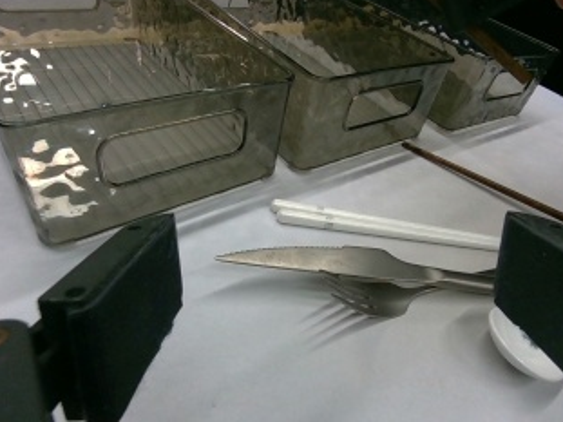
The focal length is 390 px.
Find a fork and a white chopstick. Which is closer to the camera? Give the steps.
Fork: pixel (375, 299), depth ≈ 21.7 cm
White chopstick: pixel (295, 214), depth ≈ 25.5 cm
Compare the depths: 21.7 < 25.5
Answer: fork
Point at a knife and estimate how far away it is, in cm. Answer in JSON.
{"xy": [368, 263], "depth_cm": 21.8}
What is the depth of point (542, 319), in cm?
8.6
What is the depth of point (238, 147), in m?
0.246
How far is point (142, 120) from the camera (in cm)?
18.9
